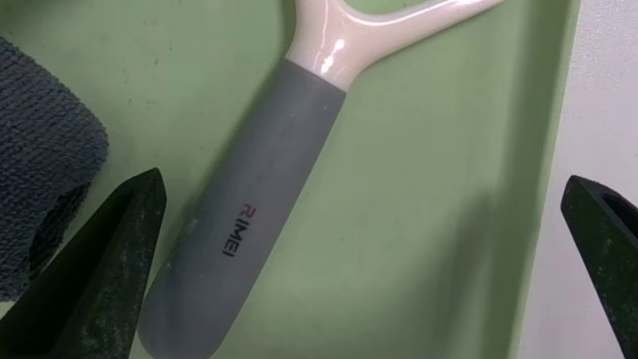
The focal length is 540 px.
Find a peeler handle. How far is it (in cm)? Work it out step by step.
Location: (211, 269)
Edges: (201, 197), (276, 239)
Span in the image = sqrt((276 - 201)**2 + (239 - 197)**2) = 86 px
Physical span ~ 2.1 cm
Depth = focal length * physical span / span in the image = 540 * 2.1 / 86 = 13.2 cm
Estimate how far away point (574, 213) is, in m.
0.119
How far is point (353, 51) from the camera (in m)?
0.124
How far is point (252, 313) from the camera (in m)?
0.158
